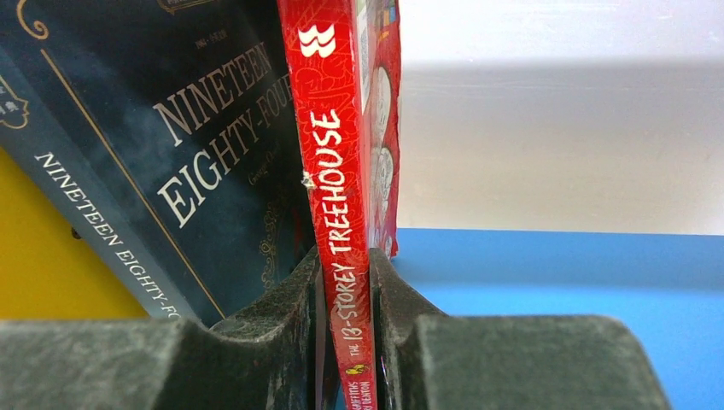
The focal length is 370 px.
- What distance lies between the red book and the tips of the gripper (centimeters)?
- 9.0cm
